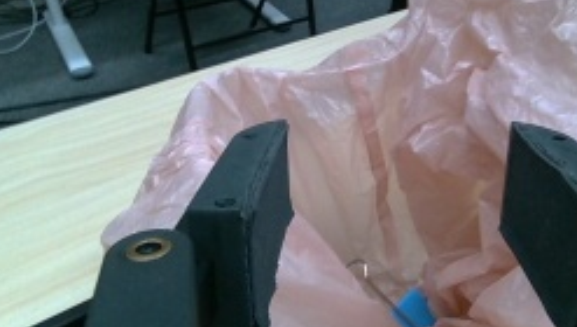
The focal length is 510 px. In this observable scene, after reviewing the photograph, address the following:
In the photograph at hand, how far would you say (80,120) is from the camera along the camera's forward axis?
487 mm

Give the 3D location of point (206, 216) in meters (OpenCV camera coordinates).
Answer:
(-0.012, 0.008, 0.077)

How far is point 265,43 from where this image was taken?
1884 millimetres

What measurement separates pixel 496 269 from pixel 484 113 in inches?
2.42

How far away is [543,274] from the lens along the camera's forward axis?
86 millimetres

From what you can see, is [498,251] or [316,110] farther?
[316,110]

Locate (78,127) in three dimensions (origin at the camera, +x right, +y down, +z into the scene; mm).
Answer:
(-185, -33, 479)

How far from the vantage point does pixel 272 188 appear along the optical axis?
0.093m

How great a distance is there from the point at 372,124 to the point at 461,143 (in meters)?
0.087

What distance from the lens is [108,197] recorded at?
410 millimetres

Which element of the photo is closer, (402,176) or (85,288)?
(402,176)

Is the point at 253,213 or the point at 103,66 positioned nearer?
the point at 253,213

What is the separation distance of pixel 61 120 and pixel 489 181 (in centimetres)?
40.9

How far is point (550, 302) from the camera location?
8.4cm

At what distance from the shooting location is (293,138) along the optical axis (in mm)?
295

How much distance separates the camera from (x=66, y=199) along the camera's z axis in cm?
40.9

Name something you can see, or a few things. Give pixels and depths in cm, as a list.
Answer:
- bag (421, 92): 23.2 cm

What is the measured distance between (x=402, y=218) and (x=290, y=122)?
9.3cm
